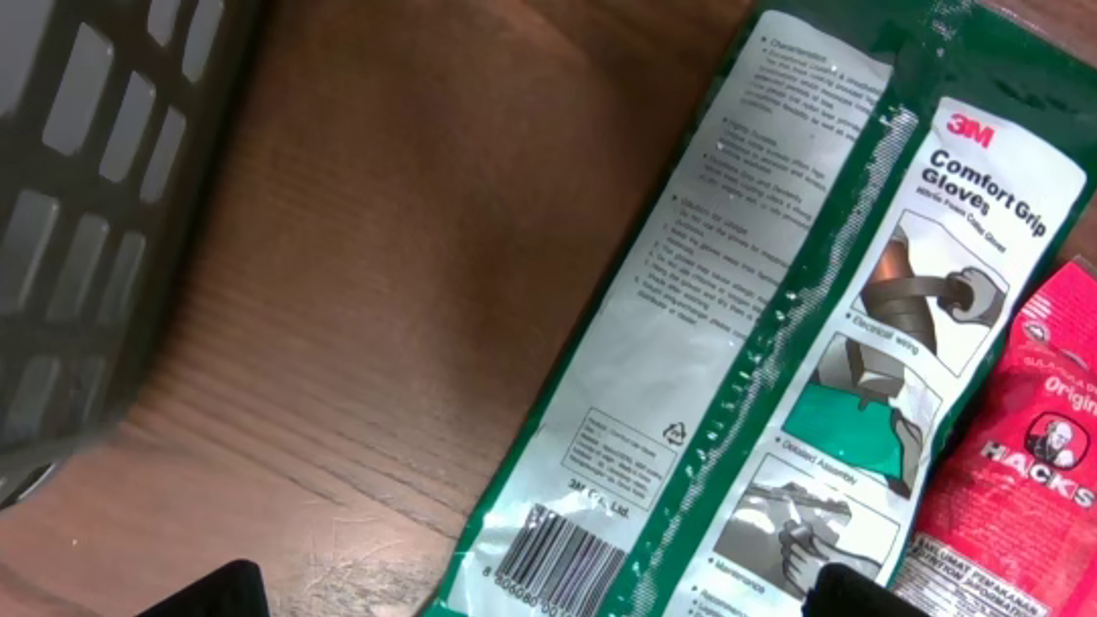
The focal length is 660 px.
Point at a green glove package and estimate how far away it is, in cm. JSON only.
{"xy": [903, 143], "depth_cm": 22.2}
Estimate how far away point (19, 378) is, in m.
0.16
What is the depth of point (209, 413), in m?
0.23
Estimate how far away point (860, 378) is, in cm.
22.0
